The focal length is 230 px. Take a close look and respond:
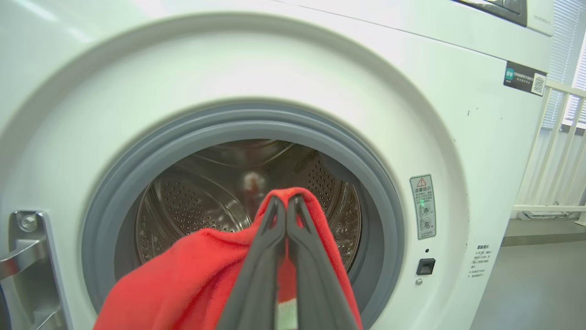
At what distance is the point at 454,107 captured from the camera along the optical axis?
0.199m

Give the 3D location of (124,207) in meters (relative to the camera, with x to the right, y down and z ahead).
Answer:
(-0.132, 0.037, 0.174)

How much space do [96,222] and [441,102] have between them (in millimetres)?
302

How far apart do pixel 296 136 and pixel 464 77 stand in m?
0.164

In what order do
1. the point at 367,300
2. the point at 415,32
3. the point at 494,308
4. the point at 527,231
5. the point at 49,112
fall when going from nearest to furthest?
the point at 49,112, the point at 415,32, the point at 367,300, the point at 494,308, the point at 527,231

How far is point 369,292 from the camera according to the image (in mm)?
258

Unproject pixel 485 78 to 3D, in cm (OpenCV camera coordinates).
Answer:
(18.3, -7.8, 20.4)

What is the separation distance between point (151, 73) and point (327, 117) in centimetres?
13.8

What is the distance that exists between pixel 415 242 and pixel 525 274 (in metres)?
1.208

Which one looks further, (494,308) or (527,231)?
(527,231)

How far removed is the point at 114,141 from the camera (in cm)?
16.1

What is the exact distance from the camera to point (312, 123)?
0.611 ft

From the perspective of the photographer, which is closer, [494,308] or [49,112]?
[49,112]

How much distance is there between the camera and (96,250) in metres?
0.174

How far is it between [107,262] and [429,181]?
0.308 meters

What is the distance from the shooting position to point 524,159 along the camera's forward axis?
23.5cm

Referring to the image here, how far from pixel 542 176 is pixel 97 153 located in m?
1.903

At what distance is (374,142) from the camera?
0.206m

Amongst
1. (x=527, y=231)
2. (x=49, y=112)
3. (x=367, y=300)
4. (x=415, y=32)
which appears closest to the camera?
(x=49, y=112)

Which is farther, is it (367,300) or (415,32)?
(367,300)

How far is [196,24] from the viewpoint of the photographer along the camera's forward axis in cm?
15.3

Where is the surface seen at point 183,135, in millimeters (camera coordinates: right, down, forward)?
(-82, -19, 170)

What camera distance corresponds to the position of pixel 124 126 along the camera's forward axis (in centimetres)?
16.0
